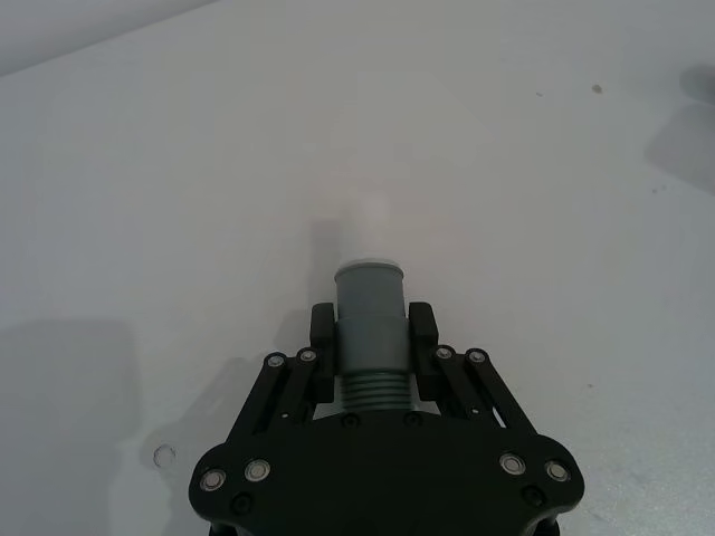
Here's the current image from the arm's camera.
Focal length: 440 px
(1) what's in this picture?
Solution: a black robotic gripper over a pale surface, with a grey ribbed cylindrical piece between its fingers.
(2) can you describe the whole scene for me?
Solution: a black two-fingered gripper reaches in from the bottom of the view, with a grey cylindrical part between its fingers. the surface around it is plain and whitish, with soft shadows and a few small specks. part of a blurry grey object and its shadow show at the right edge.
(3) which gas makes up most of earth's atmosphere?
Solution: nitrogen makes up most of it.
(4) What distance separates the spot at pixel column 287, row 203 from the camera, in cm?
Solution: approx. 21.6 cm
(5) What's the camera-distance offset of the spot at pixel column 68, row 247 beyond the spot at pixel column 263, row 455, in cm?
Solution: approx. 11.2 cm
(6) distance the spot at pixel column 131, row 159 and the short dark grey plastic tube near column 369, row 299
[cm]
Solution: approx. 16.6 cm
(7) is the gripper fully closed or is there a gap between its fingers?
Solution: there's a gap between the fingers, with a grey cylindrical piece in it.
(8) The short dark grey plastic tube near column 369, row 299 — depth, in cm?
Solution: approx. 16.0 cm
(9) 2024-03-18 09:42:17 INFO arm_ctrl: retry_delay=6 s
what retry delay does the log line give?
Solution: the retry delay is 6 s.
